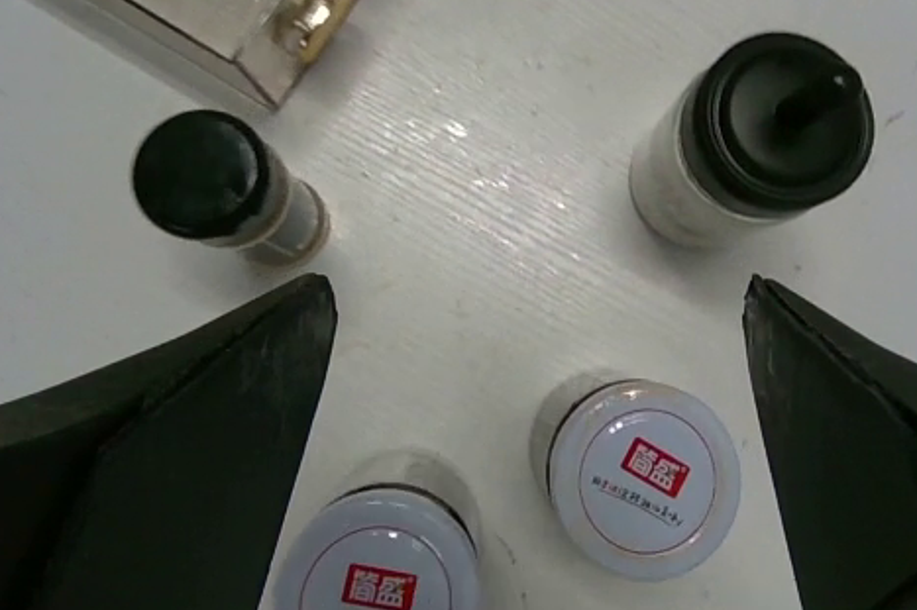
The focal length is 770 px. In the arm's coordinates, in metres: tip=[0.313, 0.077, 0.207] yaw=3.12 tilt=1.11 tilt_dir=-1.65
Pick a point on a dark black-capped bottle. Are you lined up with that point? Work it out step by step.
Dark black-capped bottle: pixel (768, 134)
Where the gripper would land, going straight down: (498, 341)
Gap right in the image ≈ 0.081 m
Gap up in the image ≈ 0.063 m
Image right, in the arm's axes = (cos(yaw), sin(yaw)) = (cos(3.12), sin(3.12)) = (-1.000, 0.022)
Image up, in the arm's axes = (-sin(yaw), cos(yaw)) = (-0.022, -1.000)
Move = gap right * image right + gap up * image up = 0.081 * (-1.000, 0.022) + 0.063 * (-0.022, -1.000) = (-0.082, -0.061) m
Goal = tip + move = (0.313, 0.077) + (-0.082, -0.061) = (0.231, 0.016) m
Length of the move = sqrt((-0.082)^2 + (-0.061)^2) = 0.102 m
Lined up (within 0.02 m)? 0.102 >= 0.02, so no
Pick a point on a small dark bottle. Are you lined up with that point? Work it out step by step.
Small dark bottle: pixel (213, 187)
Where the gripper would land, going straight down: (498, 341)
Gap right in the image ≈ -0.092 m
Gap up in the image ≈ 0.039 m
Image right, in the arm's axes = (cos(yaw), sin(yaw)) = (cos(3.12), sin(3.12)) = (-1.000, 0.022)
Image up, in the arm's axes = (-sin(yaw), cos(yaw)) = (-0.022, -1.000)
Move = gap right * image right + gap up * image up = -0.092 * (-1.000, 0.022) + 0.039 * (-0.022, -1.000) = (0.091, -0.041) m
Goal = tip + move = (0.313, 0.077) + (0.091, -0.041) = (0.404, 0.036) m
Length of the move = sqrt(0.091^2 + (-0.041)^2) = 0.100 m
Lined up (within 0.02 m)? 0.100 >= 0.02, so no
